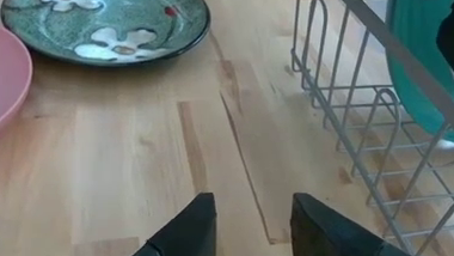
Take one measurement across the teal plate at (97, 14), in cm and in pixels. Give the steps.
Physical span ≈ 20.9 cm
Opposite edges: (1, 16), (209, 16)
Span in pixels = 209 − 1 = 208 px
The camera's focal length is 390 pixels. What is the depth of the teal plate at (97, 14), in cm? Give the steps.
Distance from the camera = focal length × physical span / span in pixels = 390 × 20.9 / 208 = 39.2 cm
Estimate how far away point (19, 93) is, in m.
0.309
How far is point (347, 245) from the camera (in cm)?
7.4
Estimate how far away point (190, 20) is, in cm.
43.5
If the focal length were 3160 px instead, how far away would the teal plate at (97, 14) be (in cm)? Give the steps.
Distance from the camera = focal length × physical span / span in pixels = 3160 × 20.9 / 208 = 317.5 cm
